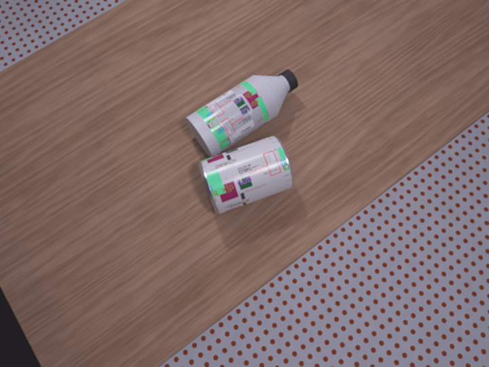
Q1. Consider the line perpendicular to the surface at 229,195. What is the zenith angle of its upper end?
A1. 45 deg

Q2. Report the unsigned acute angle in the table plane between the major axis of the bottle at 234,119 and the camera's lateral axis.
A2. 35 deg

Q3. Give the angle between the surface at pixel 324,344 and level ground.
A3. 0 deg

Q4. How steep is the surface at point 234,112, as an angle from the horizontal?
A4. 18 deg

